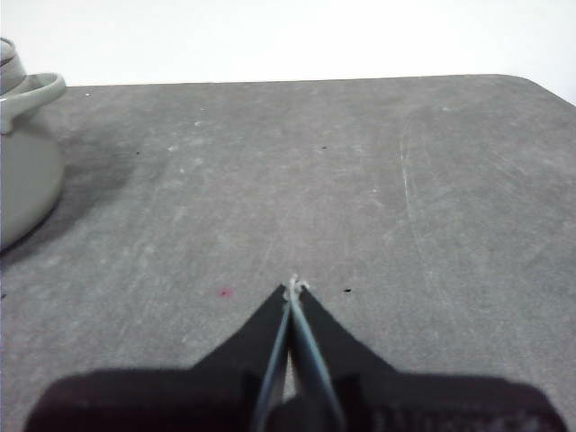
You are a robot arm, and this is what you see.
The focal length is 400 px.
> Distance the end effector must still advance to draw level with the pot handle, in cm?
19.3 cm
